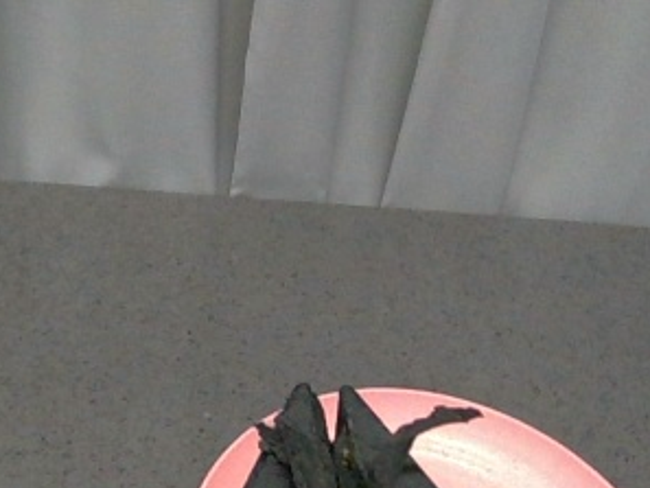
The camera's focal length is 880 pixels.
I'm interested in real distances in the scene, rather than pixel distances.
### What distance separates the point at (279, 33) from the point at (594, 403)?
13.4 inches

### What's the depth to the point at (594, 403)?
22.2 inches

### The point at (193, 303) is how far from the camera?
23.6 inches

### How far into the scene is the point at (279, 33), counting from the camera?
25.8 inches

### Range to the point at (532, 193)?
29.7 inches

